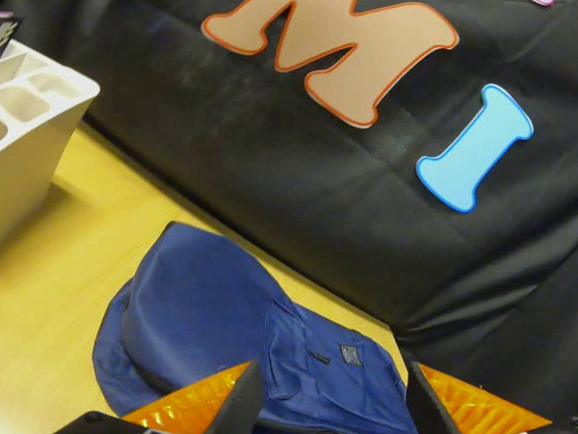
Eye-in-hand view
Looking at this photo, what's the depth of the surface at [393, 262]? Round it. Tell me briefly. Estimated at 61 centimeters.
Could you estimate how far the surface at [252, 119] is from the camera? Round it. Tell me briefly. Looks like 50 centimeters.
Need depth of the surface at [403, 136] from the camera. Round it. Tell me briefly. Somewhere near 51 centimeters.
